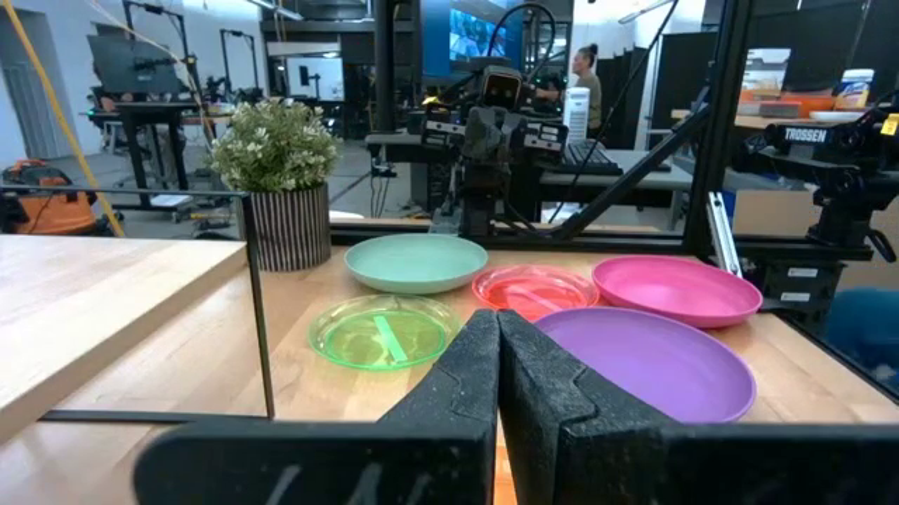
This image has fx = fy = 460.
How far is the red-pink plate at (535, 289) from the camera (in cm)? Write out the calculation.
Actual span ≈ 16.2 cm
Edges: (474, 293), (597, 293)
Apparent span = 597 − 474 = 123 px
Depth = focal length × actual span ÷ apparent span = 460 × 16.2 ÷ 123 = 60.6 cm
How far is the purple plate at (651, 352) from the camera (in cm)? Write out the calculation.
Actual span ≈ 18.8 cm
Edges: (575, 309), (747, 410)
Apparent span = √((747 − 575)² + (410 − 309)²) = 199 px
Depth = focal length × actual span ÷ apparent span = 460 × 18.8 ÷ 199 = 43.5 cm
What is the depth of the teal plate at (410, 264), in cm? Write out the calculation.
Actual span ≈ 19.7 cm
Edges: (346, 263), (485, 263)
Apparent span = 485 − 346 = 139 px
Depth = focal length × actual span ÷ apparent span = 460 × 19.7 ÷ 139 = 65.2 cm
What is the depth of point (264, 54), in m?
4.602
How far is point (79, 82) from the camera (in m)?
4.704
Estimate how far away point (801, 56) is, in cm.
256.2
